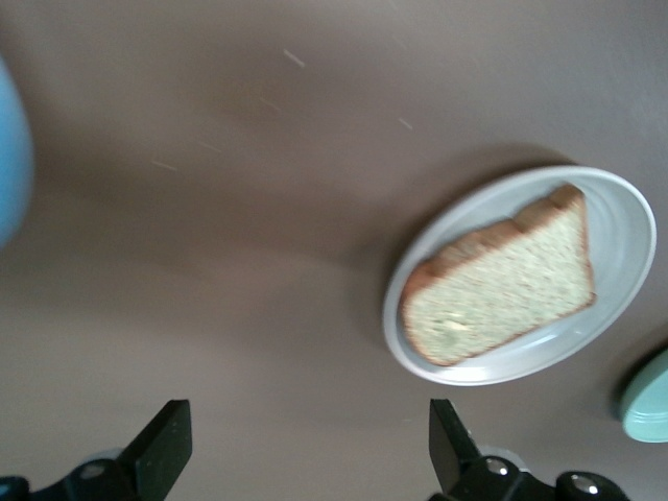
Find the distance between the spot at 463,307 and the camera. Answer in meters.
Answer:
0.312 meters or so.
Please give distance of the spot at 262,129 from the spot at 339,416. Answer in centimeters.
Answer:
Approximately 28.4 centimeters.
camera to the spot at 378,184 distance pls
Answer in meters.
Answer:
0.254 meters.
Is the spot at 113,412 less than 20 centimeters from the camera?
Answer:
No.
